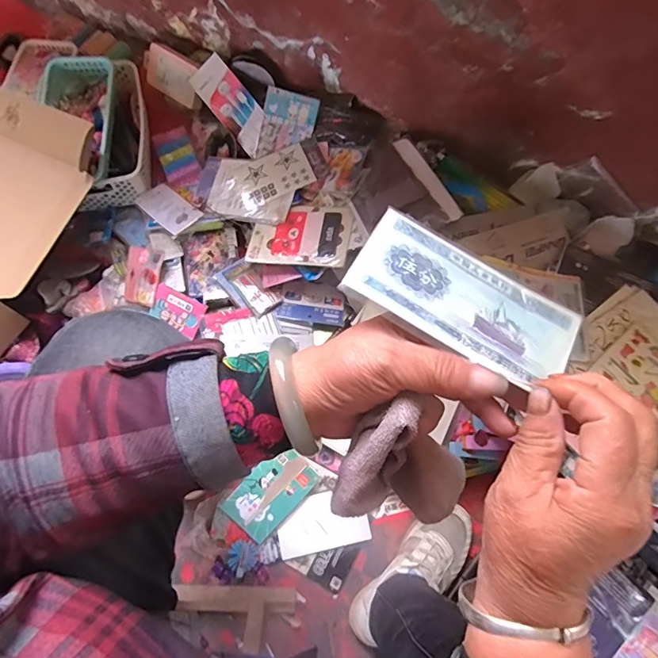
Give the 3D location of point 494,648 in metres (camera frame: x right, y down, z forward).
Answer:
(0.081, 0.157, 0.218)

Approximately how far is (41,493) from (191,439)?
0.087 m

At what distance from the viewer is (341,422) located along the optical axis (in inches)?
10.20

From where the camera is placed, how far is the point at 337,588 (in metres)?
0.704

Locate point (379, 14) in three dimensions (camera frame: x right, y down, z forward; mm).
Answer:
(77, -478, 674)

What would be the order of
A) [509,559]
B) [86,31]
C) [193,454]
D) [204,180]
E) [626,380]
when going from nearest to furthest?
[509,559] → [193,454] → [626,380] → [204,180] → [86,31]

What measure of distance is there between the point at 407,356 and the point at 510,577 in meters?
0.116

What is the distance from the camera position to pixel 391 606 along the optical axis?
572 millimetres

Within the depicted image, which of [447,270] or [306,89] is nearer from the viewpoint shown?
[447,270]

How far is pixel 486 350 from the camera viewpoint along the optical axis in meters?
0.244

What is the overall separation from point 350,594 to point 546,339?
0.613 m

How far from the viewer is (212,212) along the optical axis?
828 mm

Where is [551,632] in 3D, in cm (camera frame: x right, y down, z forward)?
(10.8, 14.7, 21.5)

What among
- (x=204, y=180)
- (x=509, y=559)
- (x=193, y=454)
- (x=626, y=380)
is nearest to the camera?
(x=509, y=559)

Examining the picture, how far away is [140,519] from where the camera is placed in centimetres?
31.0

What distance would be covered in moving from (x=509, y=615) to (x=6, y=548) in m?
0.266

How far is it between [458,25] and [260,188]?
1.322ft

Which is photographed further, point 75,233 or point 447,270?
point 75,233

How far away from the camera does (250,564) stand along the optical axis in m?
0.706

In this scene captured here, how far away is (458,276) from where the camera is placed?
0.262m

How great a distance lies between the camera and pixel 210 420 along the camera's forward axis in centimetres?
24.8

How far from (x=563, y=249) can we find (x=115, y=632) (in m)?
0.753
